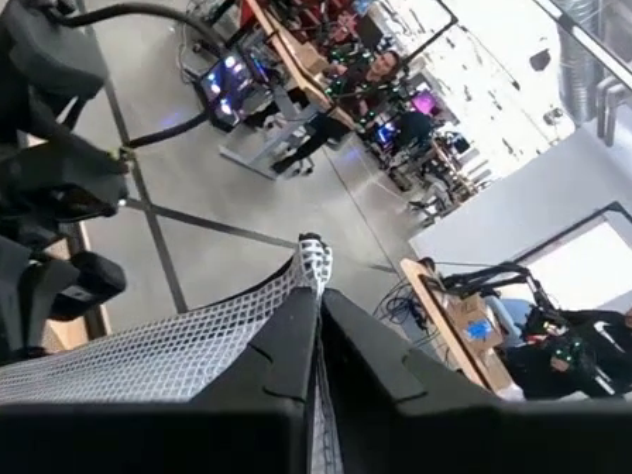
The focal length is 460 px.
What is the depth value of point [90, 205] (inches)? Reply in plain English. The distance between the lens and point [90, 205] is 10.8 inches.
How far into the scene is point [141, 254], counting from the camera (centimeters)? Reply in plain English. Seen from the camera, point [141, 254] lies at a depth of 205.3 centimeters.
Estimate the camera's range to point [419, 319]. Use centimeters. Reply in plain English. The depth of point [419, 319] is 276.4 centimeters.
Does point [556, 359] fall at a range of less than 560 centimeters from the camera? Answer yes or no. yes
